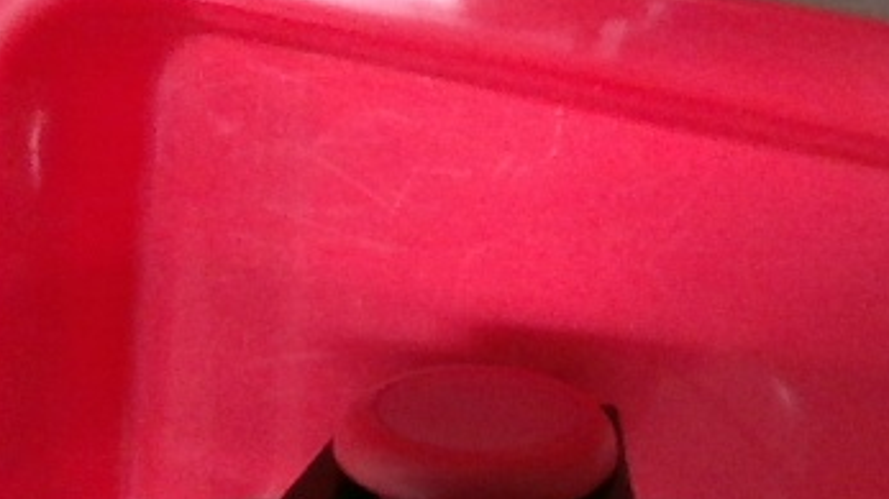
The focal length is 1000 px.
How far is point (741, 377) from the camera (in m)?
0.159
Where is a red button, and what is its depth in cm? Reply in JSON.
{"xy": [477, 441], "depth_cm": 12.9}
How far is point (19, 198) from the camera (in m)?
0.151
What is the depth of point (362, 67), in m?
0.160
